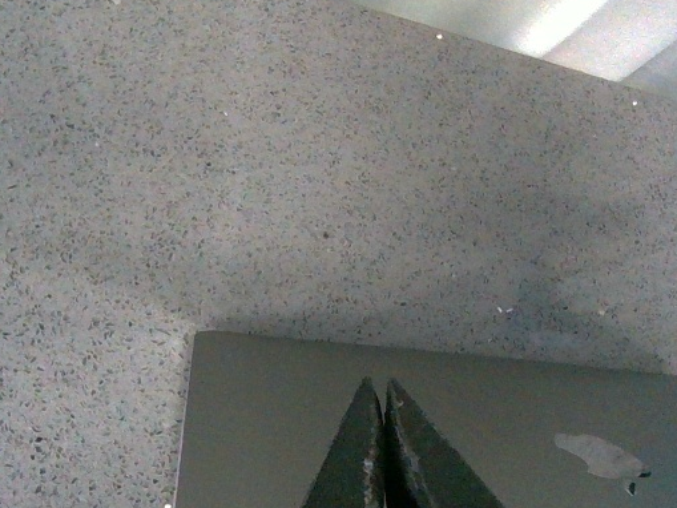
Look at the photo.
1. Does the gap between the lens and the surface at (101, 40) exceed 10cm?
yep
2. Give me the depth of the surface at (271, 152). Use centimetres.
That's 29.8cm.
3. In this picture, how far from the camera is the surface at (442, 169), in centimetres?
I'd say 33.1cm.
